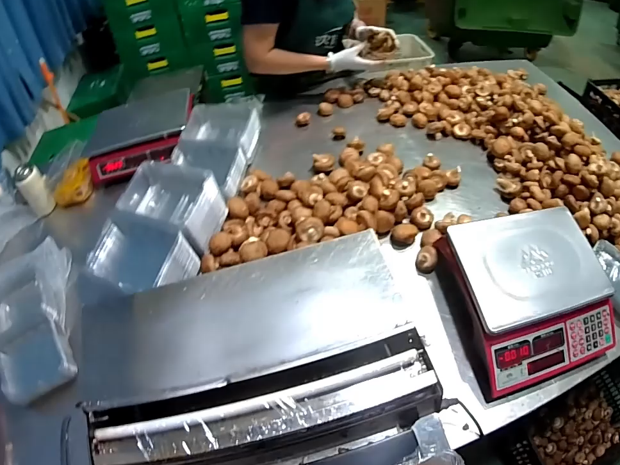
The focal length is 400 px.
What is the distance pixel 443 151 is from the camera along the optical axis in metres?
0.950

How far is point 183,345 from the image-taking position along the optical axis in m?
0.519

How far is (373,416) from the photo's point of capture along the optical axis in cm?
46.5

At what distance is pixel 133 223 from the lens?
0.679 metres

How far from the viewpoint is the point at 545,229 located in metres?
0.655

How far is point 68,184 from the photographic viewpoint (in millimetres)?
911

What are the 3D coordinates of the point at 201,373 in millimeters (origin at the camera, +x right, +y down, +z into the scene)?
(-149, 192, 501)

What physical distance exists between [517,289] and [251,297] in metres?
0.436

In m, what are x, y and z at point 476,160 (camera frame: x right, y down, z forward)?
(0.422, -0.186, 0.926)

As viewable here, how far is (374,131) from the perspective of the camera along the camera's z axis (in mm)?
1033

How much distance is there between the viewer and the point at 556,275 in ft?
1.960

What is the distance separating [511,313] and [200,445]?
509 mm

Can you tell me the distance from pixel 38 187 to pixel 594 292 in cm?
129.4

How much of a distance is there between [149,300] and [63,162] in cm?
58.0

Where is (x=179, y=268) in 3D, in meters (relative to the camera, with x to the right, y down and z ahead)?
(-0.230, 0.062, 0.668)

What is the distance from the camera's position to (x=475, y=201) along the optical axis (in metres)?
0.851

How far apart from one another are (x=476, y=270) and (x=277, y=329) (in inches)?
13.68

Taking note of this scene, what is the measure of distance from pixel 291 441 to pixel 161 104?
0.939m
